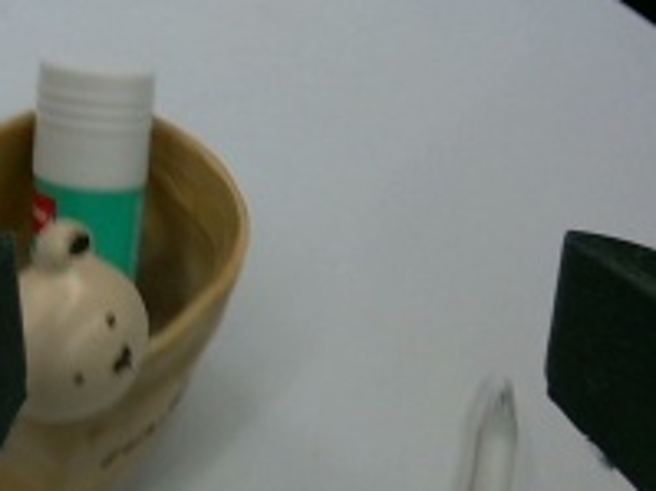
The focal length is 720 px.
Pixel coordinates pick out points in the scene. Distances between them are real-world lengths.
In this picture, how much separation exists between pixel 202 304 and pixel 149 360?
1.6cm

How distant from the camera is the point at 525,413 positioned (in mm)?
260

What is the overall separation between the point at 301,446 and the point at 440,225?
11.5 cm

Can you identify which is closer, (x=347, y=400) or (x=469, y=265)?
(x=347, y=400)

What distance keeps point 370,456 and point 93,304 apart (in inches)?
5.00

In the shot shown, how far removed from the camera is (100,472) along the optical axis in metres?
0.169

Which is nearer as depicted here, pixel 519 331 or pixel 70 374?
pixel 70 374

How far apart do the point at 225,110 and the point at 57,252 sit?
0.175m

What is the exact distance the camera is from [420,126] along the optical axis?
33.0 cm

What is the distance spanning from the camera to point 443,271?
0.284m

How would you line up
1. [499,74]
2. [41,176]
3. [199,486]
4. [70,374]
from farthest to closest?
[499,74]
[199,486]
[41,176]
[70,374]

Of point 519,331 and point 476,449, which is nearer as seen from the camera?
point 476,449

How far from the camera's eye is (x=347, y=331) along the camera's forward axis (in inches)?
9.99

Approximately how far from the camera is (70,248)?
5.24 inches

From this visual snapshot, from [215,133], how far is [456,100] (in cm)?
12.6

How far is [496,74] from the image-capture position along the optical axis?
1.220 ft

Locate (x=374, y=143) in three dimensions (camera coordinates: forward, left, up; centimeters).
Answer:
(31.4, -1.9, 4.4)

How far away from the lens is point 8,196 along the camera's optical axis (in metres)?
0.162

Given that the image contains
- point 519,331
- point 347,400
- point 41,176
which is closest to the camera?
point 41,176

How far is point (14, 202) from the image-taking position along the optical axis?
0.539ft

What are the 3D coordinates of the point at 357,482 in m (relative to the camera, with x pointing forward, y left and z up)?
(0.223, -0.008, -0.072)

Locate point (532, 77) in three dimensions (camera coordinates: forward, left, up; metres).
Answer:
(0.381, -0.103, 0.087)

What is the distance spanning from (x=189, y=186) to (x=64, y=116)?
3.9 centimetres
